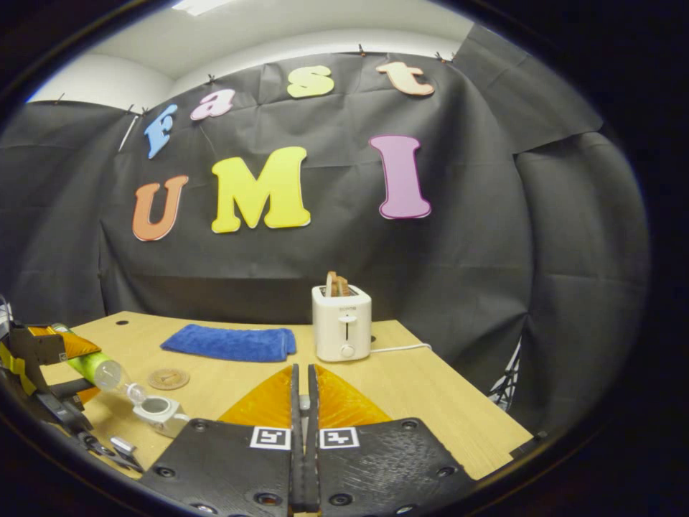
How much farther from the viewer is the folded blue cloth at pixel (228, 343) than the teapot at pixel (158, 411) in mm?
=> 377
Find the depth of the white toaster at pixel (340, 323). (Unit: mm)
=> 466
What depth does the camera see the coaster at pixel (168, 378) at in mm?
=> 321
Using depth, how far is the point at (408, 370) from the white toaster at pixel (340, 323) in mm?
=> 187
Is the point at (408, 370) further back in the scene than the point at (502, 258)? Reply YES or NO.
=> NO
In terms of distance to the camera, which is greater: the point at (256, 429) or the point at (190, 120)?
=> point at (190, 120)
